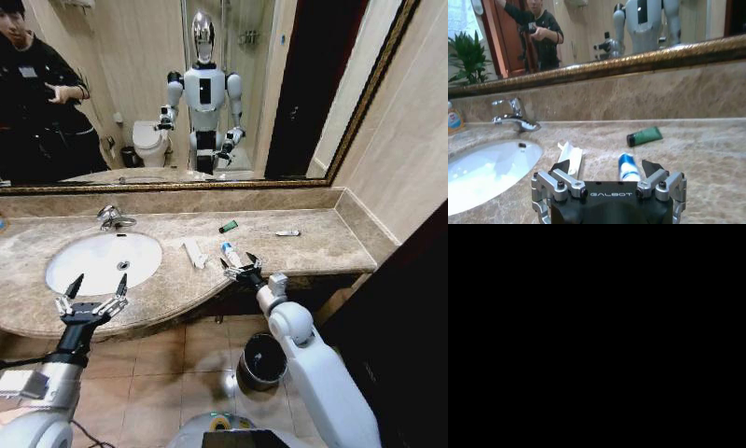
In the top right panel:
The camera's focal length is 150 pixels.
How long is the green block at x=643, y=136 at its longest point?
A. 9.9 centimeters
B. 4.8 centimeters
C. 20.7 centimeters
Answer: A.
How far away from the viewer does the faucet at x=515, y=117 sit?
A. 104.1 centimeters
B. 37.7 centimeters
C. 22.7 centimeters
D. 62.7 centimeters
Answer: D.
